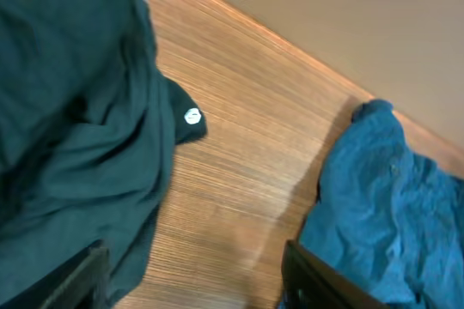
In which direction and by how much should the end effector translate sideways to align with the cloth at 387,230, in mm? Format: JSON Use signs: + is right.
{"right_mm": 262}
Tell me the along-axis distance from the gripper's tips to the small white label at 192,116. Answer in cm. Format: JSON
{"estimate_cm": 24.4}
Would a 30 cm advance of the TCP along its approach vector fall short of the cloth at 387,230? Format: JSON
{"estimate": false}
